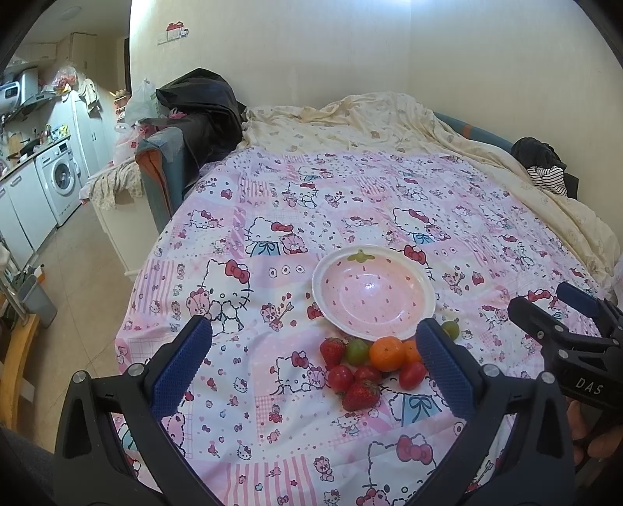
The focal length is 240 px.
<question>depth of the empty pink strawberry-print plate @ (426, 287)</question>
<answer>roughly 364 millimetres</answer>
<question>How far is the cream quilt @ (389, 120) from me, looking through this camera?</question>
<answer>roughly 1321 millimetres</answer>
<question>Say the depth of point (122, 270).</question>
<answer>roughly 830 millimetres</answer>
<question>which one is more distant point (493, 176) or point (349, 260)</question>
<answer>point (493, 176)</answer>
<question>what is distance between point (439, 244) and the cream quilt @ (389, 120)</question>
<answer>roughly 1208 millimetres</answer>
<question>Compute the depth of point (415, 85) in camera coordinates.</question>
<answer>roughly 1421 millimetres</answer>
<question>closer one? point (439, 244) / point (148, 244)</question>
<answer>point (439, 244)</answer>
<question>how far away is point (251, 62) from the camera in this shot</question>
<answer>roughly 1197 millimetres</answer>
